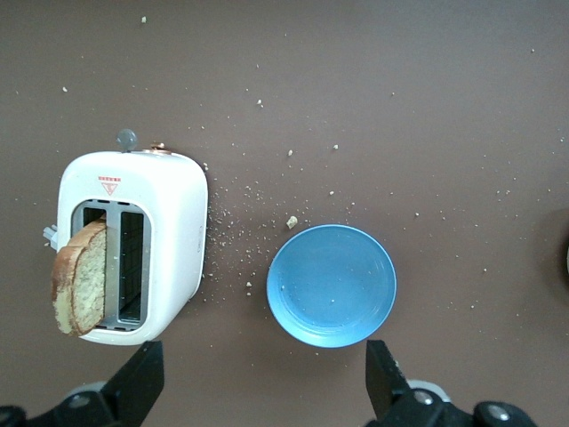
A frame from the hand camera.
Horizontal centring requires the toaster to move toward the right.
The move from the toaster located at 148,193 to the blue plate located at 331,282 in camera left/right, up/down and forward/back is 22 centimeters to the right, 13 centimeters down and 18 centimeters forward.
